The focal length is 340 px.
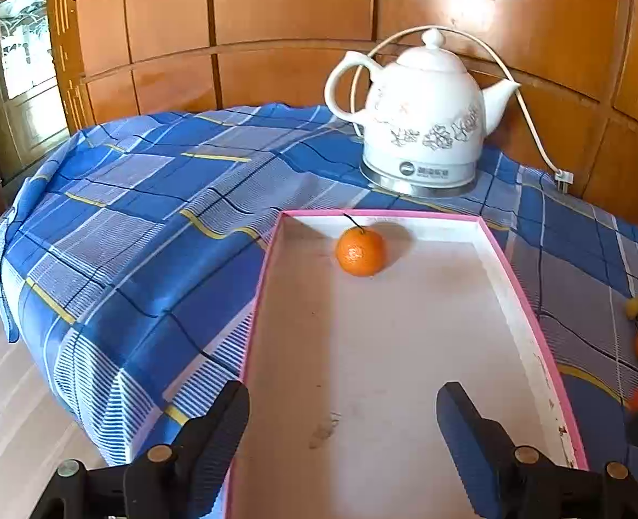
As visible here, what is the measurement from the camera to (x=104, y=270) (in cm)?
29.5

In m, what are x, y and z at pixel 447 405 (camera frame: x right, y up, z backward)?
(0.041, -0.047, -0.095)

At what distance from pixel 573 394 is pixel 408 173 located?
0.929 feet

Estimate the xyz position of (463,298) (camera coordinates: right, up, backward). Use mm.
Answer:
(114, -29, -247)

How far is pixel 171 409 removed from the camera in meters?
0.184

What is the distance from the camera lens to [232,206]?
14.12 inches

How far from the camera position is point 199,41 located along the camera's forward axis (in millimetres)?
632

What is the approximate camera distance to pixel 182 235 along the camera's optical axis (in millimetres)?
310

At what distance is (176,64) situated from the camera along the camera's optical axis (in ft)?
2.309

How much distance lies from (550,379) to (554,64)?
0.460 m

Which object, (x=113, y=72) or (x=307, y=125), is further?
(x=113, y=72)

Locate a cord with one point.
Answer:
[526, 107]

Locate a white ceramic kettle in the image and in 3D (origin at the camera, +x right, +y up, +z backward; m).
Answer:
(421, 123), at (0.106, 0.147, -0.326)

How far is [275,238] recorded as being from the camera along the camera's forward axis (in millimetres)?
272

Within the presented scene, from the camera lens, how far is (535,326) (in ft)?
0.618

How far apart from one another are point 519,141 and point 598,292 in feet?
0.984

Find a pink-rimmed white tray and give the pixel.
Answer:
(536, 320)

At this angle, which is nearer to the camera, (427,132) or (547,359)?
(547,359)

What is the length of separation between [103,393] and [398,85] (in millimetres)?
395

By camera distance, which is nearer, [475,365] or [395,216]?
[475,365]
